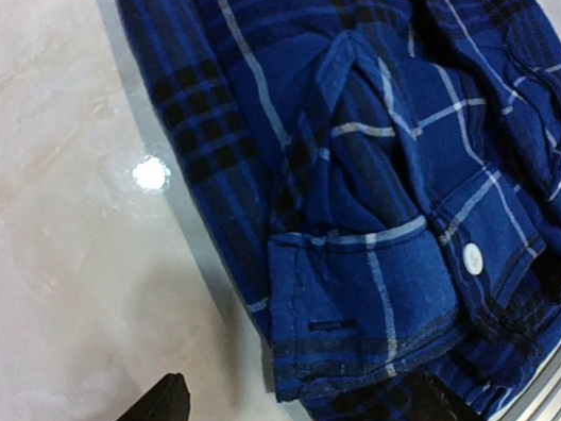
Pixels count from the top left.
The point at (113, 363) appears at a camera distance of 11 centimeters.
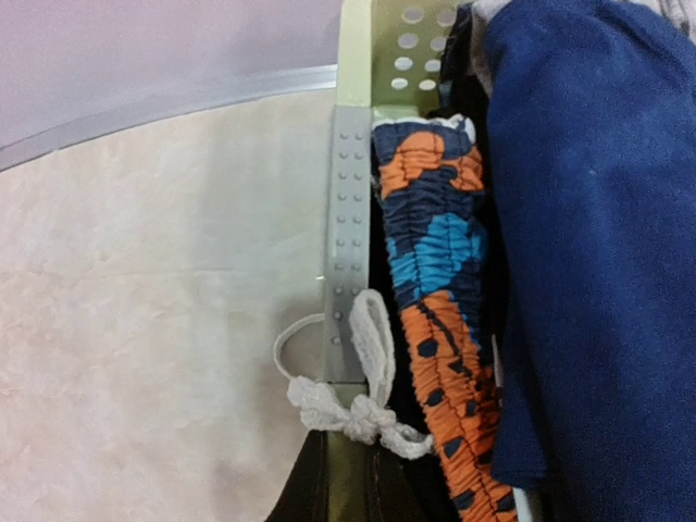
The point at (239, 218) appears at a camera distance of 19 centimeters.
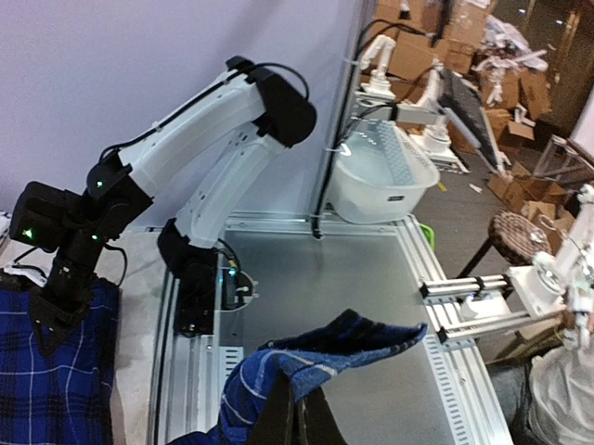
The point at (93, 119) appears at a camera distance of 52 centimeters.
